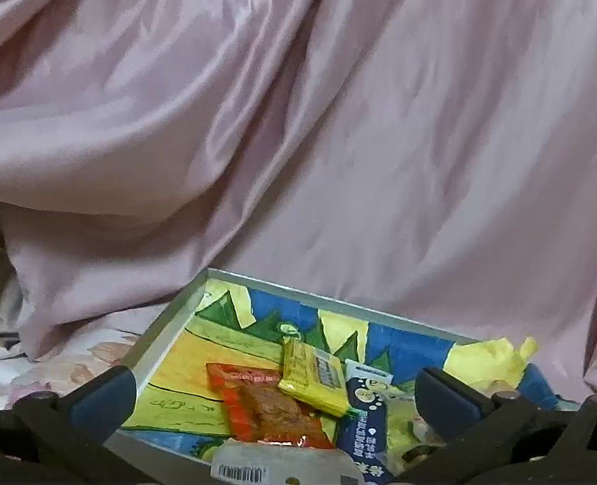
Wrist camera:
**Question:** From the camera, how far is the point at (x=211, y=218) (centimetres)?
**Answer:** 41.8 cm

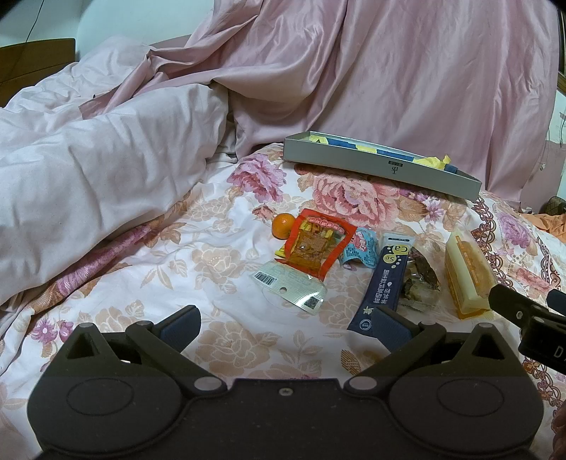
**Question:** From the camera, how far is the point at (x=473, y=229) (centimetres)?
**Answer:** 38.0 cm

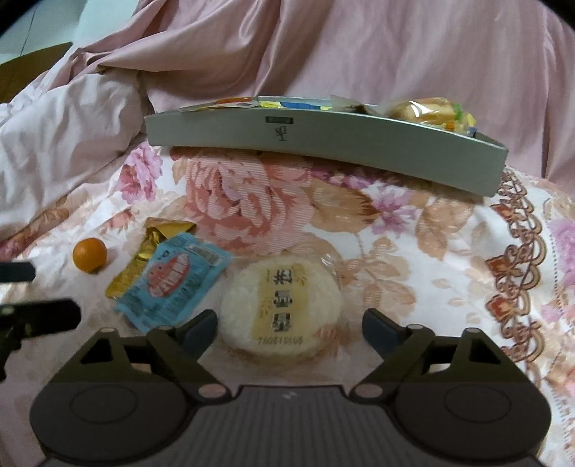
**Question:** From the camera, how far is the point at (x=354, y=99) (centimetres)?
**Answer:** 43.1 cm

